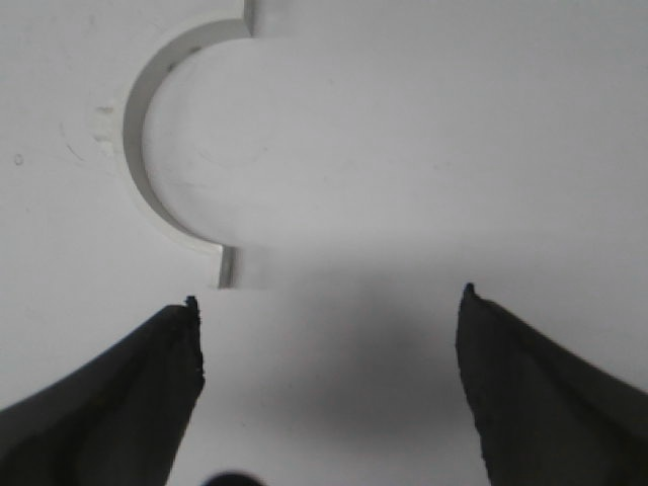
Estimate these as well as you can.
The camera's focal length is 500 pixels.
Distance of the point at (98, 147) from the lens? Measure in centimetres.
About 26.7 centimetres from the camera.
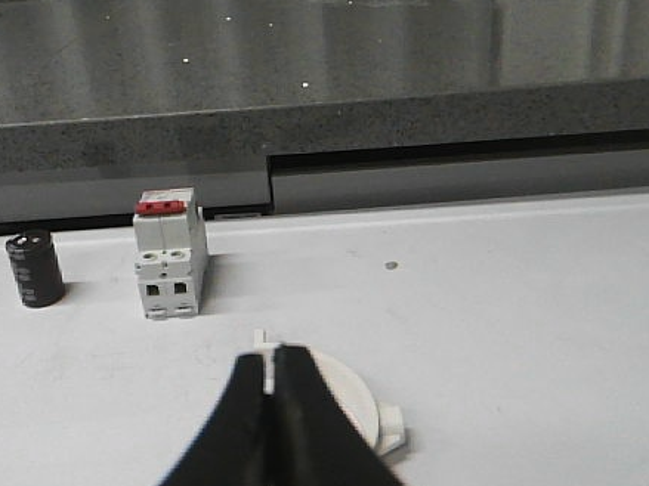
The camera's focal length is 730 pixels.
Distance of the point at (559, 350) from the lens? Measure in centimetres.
About 42.1 centimetres from the camera.
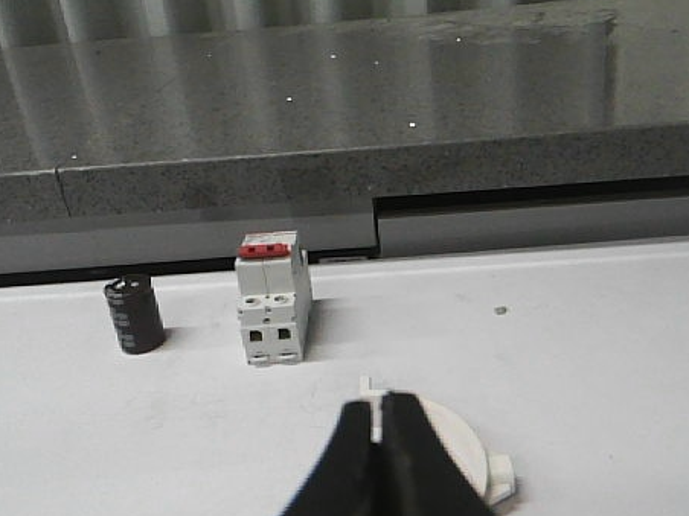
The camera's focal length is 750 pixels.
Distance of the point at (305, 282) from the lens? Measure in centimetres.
About 50.7 centimetres from the camera.
